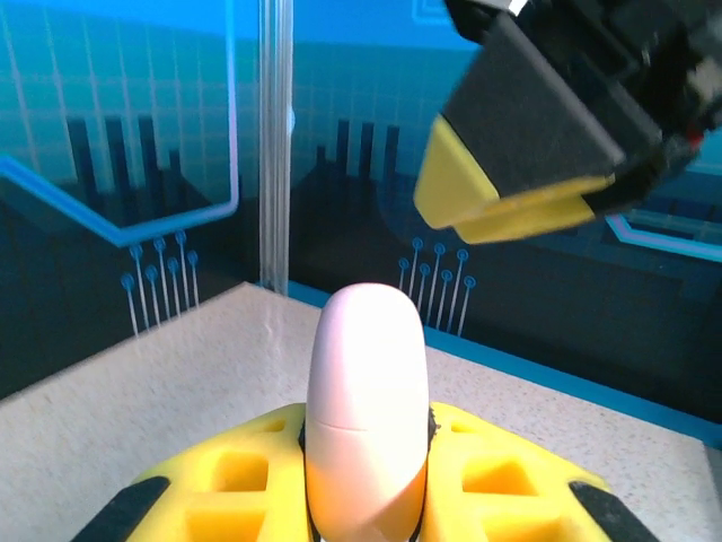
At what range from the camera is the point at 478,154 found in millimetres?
139

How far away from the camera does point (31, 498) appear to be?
15.01 inches

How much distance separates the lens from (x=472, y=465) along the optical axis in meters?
0.07

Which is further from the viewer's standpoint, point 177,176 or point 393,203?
point 393,203

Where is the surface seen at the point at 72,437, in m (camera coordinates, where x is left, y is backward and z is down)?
(0.296, -0.446, 0.171)

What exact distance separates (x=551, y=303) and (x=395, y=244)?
248 mm

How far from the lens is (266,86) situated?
0.70 meters

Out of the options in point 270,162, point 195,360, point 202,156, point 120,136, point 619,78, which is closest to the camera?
point 619,78

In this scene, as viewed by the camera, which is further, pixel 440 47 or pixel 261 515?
pixel 440 47

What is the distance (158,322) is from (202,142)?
0.892 feet

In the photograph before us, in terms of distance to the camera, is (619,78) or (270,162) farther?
(270,162)

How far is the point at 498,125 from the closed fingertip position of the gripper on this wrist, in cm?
9.9

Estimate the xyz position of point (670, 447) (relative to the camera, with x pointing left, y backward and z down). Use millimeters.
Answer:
(-355, -498, 203)

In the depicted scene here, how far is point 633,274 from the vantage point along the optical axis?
1.815 feet

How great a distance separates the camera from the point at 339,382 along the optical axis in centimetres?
7.0

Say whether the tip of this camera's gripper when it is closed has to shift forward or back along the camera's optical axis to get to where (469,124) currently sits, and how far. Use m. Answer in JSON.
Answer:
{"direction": "forward", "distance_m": 0.047}

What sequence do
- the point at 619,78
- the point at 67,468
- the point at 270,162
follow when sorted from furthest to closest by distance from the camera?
the point at 270,162 > the point at 67,468 > the point at 619,78

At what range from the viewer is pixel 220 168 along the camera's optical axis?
67.8cm

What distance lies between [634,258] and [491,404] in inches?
10.15

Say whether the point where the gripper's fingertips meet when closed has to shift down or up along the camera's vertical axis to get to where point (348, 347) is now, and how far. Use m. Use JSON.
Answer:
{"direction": "up", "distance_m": 0.022}

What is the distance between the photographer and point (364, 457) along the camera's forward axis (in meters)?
0.07

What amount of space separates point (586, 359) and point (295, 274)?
20.08 inches

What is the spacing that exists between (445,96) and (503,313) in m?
0.32

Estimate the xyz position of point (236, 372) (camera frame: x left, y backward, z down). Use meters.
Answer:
(0.160, -0.565, 0.131)

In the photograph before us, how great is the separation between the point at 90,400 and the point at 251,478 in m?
0.53

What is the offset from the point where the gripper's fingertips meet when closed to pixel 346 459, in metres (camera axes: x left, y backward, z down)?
(0.003, 0.024, -0.005)

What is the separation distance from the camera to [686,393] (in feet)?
1.85
